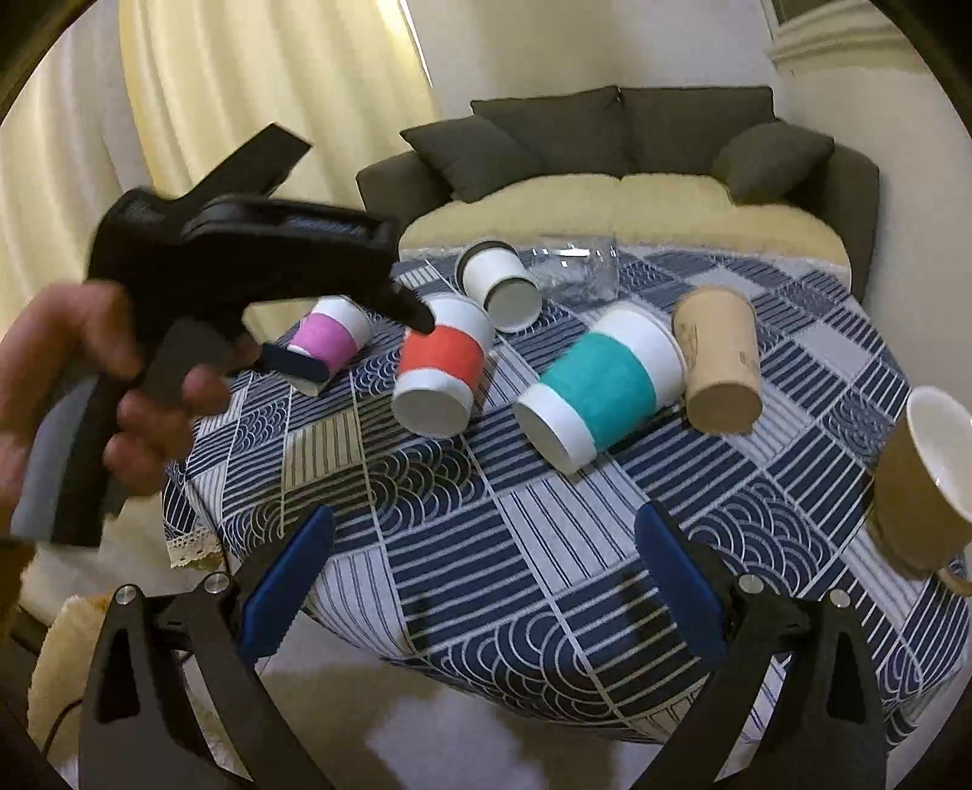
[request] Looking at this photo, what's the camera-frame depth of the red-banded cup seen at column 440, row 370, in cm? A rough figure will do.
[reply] 24
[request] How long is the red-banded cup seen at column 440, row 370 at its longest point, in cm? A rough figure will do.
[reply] 11
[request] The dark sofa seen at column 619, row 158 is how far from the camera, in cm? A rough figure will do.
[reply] 97
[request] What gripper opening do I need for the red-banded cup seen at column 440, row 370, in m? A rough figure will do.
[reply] 0.06
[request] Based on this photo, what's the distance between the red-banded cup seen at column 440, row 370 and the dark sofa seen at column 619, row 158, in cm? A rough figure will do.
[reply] 117
